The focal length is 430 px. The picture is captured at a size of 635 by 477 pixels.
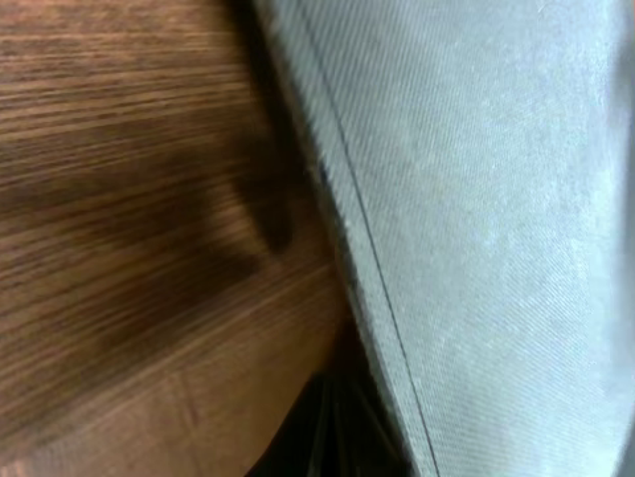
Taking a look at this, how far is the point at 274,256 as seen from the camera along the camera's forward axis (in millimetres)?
134

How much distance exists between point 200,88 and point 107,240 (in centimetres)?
4.5

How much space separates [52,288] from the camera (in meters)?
0.094

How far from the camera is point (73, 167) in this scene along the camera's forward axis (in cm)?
9.5

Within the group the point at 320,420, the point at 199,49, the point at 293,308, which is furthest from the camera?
the point at 293,308

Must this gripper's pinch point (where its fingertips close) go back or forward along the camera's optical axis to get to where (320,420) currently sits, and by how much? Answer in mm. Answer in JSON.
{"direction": "back", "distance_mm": 25}

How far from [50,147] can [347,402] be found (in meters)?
0.079

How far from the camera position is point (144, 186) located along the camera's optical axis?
10.5 centimetres

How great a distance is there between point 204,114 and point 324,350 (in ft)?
0.290

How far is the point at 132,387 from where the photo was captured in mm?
107

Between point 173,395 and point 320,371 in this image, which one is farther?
point 320,371

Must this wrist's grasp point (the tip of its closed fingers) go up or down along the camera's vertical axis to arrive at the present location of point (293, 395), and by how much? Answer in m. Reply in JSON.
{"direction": "down", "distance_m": 0.019}

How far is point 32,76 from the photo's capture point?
0.291 feet

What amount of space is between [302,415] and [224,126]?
3.15 inches

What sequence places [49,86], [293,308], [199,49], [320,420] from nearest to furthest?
[320,420]
[49,86]
[199,49]
[293,308]

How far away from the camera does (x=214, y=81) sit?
116mm

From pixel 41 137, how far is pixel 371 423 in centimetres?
8.6

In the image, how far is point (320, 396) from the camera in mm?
79

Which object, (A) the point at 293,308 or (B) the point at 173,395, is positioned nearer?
(B) the point at 173,395

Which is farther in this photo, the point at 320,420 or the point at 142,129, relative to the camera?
the point at 142,129

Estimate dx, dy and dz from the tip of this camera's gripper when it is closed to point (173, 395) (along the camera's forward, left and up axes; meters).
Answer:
(0.020, 0.041, -0.008)

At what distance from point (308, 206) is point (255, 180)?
0.073 ft

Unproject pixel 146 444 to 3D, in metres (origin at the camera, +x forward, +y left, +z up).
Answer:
(0.111, 0.044, -0.053)

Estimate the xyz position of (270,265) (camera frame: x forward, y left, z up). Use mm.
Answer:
(133, 14, -8)

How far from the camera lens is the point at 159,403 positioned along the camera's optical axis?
0.112m

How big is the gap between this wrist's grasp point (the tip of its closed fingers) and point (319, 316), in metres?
0.055

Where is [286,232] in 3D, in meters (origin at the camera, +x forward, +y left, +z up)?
(0.137, 0.010, 0.002)
